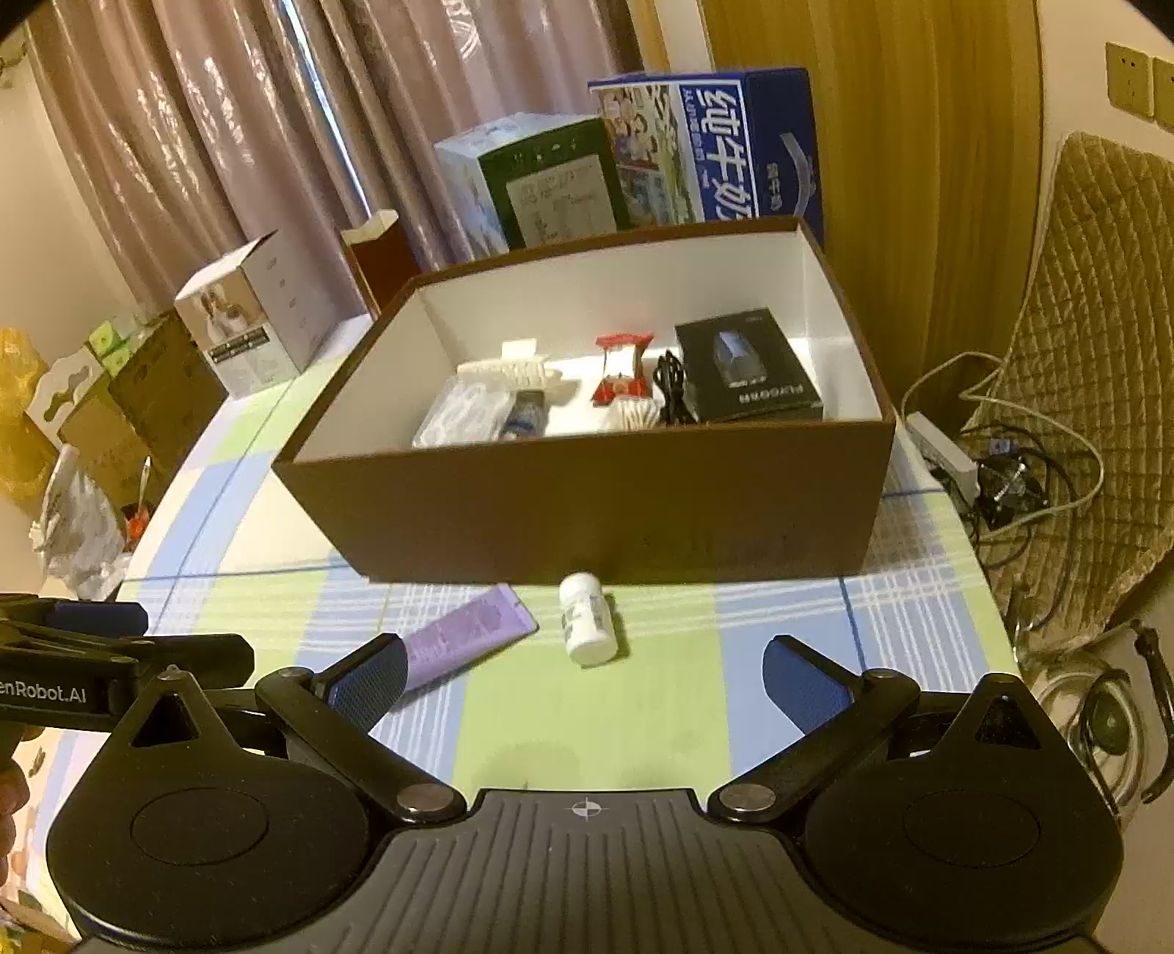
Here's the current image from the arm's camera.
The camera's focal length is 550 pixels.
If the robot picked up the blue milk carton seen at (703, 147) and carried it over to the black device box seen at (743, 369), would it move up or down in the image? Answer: Down
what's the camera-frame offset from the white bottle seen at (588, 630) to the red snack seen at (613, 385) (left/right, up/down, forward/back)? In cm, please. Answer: Right: 2.0 cm, up: 16.1 cm, forward: 14.4 cm
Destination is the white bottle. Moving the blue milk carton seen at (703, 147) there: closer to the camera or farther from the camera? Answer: Closer
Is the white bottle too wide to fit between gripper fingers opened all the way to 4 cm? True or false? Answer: False
